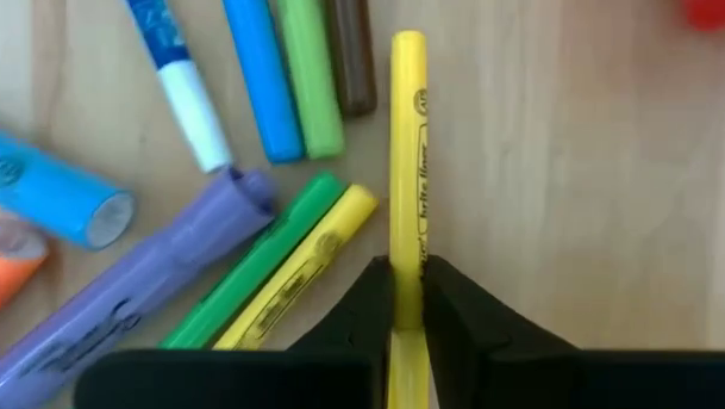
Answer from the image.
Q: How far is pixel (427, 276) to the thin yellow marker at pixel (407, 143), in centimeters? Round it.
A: roughly 3 centimeters
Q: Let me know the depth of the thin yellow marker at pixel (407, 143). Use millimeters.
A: roughly 93 millimeters
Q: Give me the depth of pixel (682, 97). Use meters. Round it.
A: roughly 0.11 meters
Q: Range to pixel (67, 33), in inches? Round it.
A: roughly 4 inches
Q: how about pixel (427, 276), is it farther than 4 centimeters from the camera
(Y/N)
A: Y
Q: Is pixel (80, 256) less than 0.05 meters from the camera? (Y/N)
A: N
